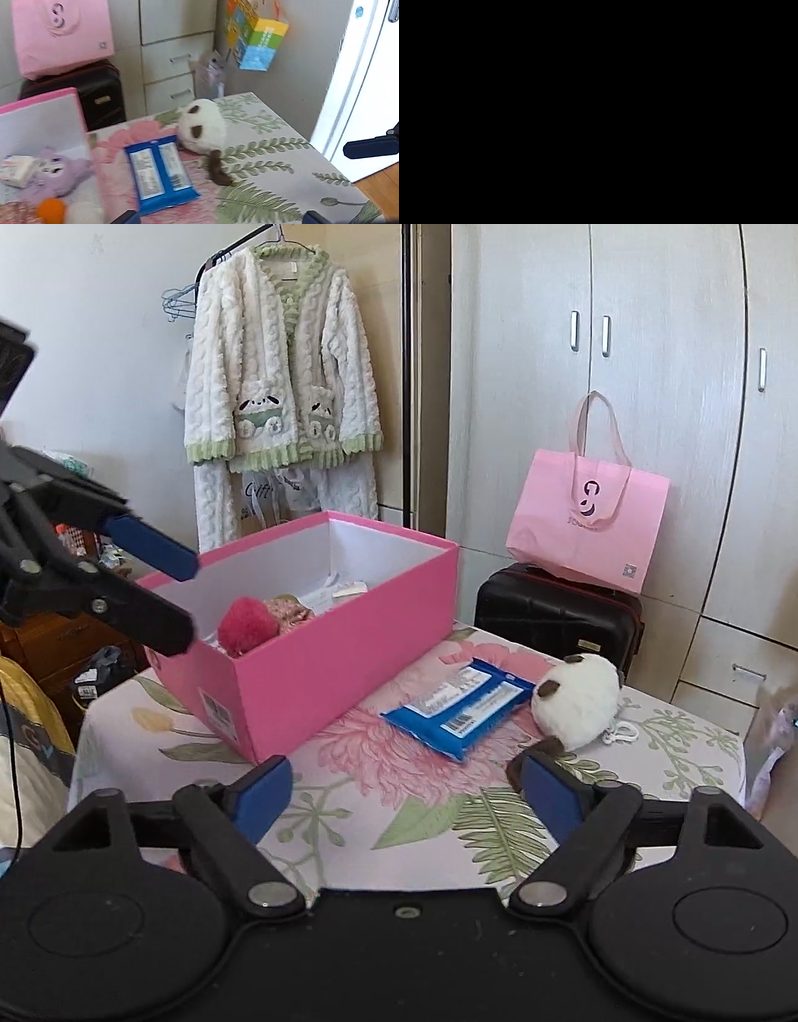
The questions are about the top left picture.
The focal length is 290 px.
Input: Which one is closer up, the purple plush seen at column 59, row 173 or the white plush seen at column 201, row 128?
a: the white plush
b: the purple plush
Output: b: the purple plush
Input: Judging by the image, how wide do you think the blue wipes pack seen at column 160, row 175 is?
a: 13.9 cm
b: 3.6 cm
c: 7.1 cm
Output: c: 7.1 cm
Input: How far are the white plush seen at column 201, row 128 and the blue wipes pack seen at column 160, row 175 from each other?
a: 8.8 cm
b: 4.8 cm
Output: a: 8.8 cm
